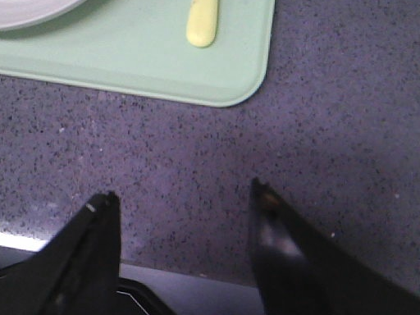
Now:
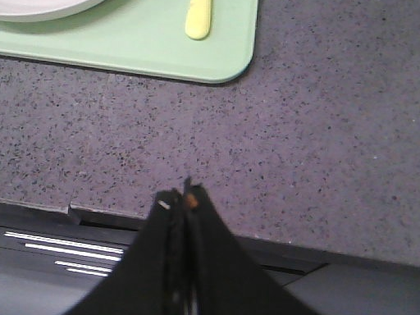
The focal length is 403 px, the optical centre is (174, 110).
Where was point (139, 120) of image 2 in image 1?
[134, 151]
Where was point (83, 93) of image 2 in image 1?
[69, 116]
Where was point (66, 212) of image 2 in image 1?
hidden
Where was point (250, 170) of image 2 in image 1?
hidden
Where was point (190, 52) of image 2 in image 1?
[193, 63]
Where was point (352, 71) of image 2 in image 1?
[380, 88]
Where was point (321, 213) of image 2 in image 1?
hidden
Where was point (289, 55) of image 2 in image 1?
[308, 66]
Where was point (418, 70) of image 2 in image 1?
out of view
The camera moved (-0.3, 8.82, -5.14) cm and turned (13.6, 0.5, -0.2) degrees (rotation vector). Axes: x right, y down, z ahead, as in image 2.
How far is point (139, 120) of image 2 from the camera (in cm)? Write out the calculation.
Match in image 1: (134, 151)
Lens distortion: small
Without the rotation = (134, 151) rotated by (-13.6, -0.5, 0.2) degrees = (128, 252)
Disparity in y = 252 - 120 = 132 px
Pixels from centre = 252 - 110 = 142 px
Depth = (focal length * move down - pixels from centre * move ahead) / disparity = (403 * 8.82 - 142 * (-5.14)) / 132 = (3554.46 - (-729.88)) / 132 = 4284.34 / 132 = 32.5 cm
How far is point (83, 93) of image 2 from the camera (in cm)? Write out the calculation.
Match in image 1: (69, 116)
Lens distortion: small
Without the rotation = (69, 116) rotated by (-13.6, -0.5, 0.2) degrees = (62, 214)
Disparity in y = 214 - 93 = 121 px
Pixels from centre = 214 - 110 = 104 px
Depth = (focal length * move down - pixels from centre * move ahead) / disparity = (403 * 8.82 - 104 * (-5.14)) / 121 = (3554.46 - (-534.56)) / 121 = 4089.02 / 121 = 33.8 cm
